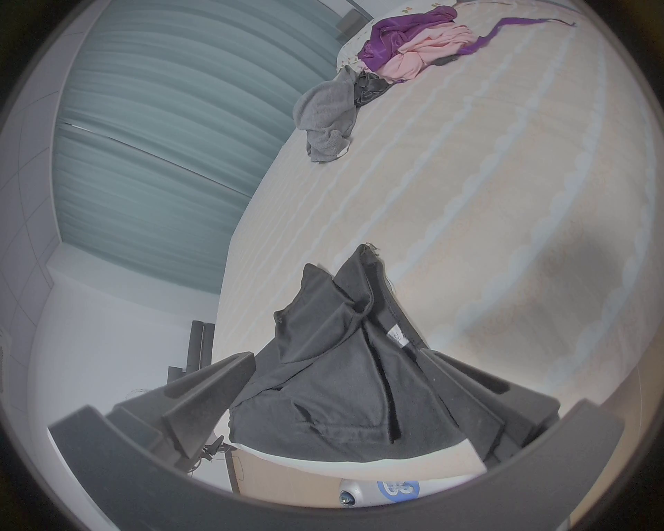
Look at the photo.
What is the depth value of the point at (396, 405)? About 12.1 centimetres.
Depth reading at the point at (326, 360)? About 19.2 centimetres.
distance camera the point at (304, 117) About 34.3 centimetres.
